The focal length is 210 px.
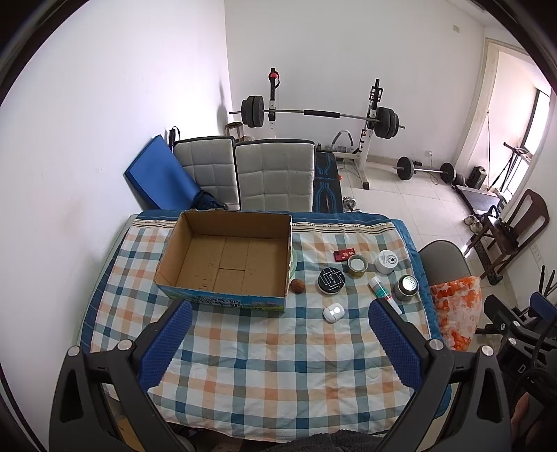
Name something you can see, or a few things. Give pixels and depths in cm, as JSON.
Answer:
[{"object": "white earbud case", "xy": [332, 312], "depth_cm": 49.9}, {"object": "metal tin", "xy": [406, 287], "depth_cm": 49.9}, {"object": "black round tin", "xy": [330, 280], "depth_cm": 55.2}, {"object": "brown walnut", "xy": [298, 286], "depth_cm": 54.7}, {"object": "white tube", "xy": [383, 291], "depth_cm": 51.8}, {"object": "white jar", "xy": [387, 261], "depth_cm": 56.9}]

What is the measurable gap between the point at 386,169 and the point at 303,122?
112.6 cm

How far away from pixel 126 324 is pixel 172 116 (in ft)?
3.575

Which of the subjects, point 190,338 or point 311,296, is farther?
point 311,296

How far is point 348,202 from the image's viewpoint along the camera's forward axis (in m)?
1.711

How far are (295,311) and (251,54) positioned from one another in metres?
2.225

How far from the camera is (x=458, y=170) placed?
207.1 cm

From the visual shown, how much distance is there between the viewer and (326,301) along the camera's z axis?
534mm

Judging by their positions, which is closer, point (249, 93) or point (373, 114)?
point (373, 114)

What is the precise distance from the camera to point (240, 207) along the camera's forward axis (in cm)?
113.8

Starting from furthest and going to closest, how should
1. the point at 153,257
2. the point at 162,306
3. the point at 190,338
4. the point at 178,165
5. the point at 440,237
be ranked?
1. the point at 440,237
2. the point at 178,165
3. the point at 153,257
4. the point at 162,306
5. the point at 190,338

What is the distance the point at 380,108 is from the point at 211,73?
152.6 centimetres

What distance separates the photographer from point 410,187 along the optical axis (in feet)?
6.740

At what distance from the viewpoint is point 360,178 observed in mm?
2106

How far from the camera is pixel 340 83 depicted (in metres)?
1.677

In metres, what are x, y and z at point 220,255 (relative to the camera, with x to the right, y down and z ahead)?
(-0.180, 0.054, 0.623)

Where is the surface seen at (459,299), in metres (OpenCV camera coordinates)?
(0.516, 0.179, 0.433)

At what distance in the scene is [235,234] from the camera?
65.6 centimetres
